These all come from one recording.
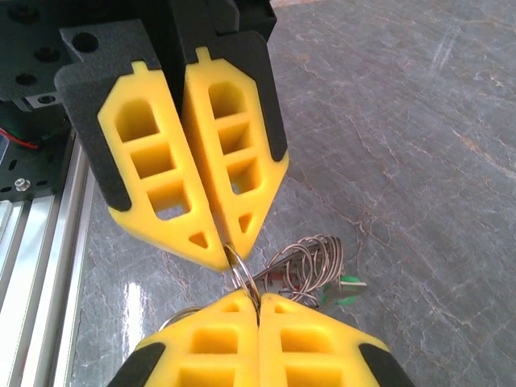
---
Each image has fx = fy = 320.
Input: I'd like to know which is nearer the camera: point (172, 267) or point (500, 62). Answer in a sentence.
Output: That's point (172, 267).
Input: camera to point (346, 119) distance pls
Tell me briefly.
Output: Somewhere near 36.3cm.
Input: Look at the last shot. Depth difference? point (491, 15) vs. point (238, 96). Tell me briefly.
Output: By about 39.2cm.
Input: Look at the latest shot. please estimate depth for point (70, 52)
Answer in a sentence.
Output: It's 8.3cm away.
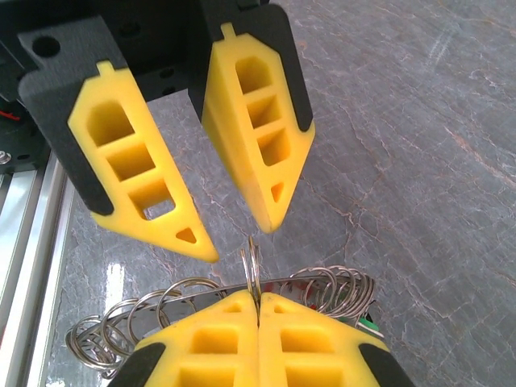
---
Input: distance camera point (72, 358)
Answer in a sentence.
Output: The depth is 21.4cm.
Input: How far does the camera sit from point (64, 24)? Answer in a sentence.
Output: Point (64, 24) sits about 8.1cm away.
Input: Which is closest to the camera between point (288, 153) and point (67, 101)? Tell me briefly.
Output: Point (67, 101), it seems.
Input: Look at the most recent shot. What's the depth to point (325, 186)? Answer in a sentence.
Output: The camera is 29.9cm from point (325, 186).
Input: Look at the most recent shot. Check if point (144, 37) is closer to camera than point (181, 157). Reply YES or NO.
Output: YES
